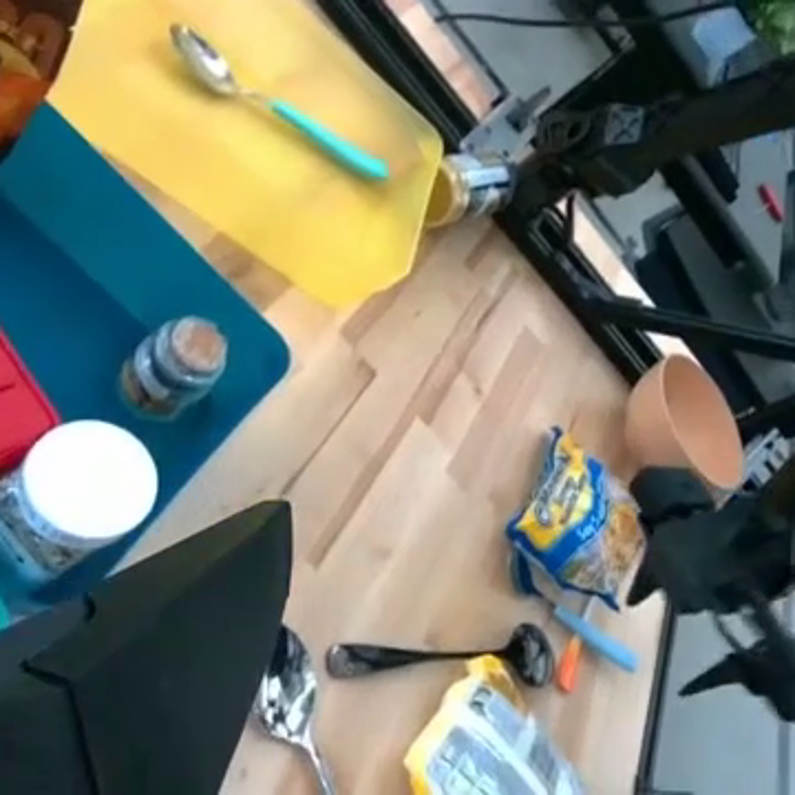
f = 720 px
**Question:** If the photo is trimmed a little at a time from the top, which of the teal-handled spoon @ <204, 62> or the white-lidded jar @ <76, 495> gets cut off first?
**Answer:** the teal-handled spoon

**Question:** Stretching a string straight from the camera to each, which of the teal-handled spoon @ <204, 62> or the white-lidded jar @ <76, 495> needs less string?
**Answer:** the white-lidded jar

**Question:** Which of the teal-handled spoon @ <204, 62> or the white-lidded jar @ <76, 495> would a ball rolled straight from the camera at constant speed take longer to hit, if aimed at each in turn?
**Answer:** the teal-handled spoon

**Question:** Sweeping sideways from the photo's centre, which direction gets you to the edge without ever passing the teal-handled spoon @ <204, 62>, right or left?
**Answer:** right

